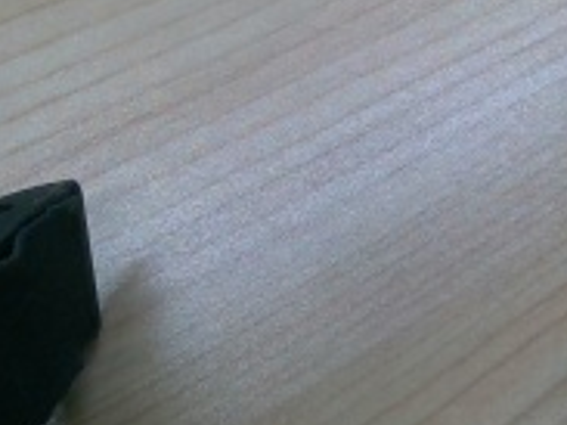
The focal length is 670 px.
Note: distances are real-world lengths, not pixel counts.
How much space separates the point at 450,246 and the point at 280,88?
0.126 ft

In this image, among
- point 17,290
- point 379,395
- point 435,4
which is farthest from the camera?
point 435,4

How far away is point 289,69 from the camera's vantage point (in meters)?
0.113

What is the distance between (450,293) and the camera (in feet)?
0.317

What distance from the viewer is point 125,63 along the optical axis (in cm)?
11.6

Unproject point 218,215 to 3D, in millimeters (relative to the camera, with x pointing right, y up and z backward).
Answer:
(-10, 0, -104)

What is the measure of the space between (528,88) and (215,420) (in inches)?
2.79

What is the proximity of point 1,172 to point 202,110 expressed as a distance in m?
0.033

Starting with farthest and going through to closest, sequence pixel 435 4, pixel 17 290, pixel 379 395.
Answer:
pixel 435 4 > pixel 379 395 > pixel 17 290

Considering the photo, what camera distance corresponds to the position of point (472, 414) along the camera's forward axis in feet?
0.297

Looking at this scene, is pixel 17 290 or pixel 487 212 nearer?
pixel 17 290

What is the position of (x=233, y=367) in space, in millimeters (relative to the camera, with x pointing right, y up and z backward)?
(-6, -21, -96)

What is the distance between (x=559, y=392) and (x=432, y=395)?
17 mm

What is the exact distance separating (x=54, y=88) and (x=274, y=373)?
60mm

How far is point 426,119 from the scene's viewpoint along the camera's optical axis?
0.107 m

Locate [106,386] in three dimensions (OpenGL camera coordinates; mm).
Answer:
(-24, -24, -96)

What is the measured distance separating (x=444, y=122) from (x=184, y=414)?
0.059m

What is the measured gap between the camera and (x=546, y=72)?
10.9 cm

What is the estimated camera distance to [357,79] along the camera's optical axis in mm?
111

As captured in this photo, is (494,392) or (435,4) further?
(435,4)

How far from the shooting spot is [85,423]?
95mm

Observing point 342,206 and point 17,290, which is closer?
point 17,290

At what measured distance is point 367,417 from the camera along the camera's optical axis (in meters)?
0.092
